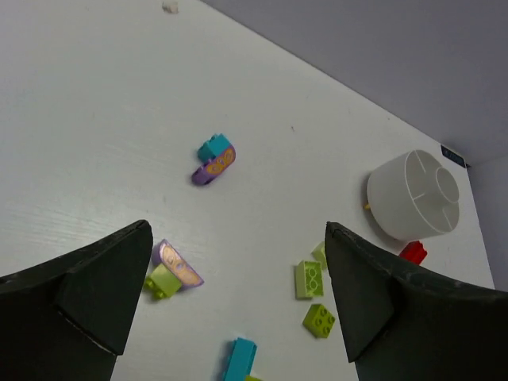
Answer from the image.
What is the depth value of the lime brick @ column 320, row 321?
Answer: approx. 408 millimetres
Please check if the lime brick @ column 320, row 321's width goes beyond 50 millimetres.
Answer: nope
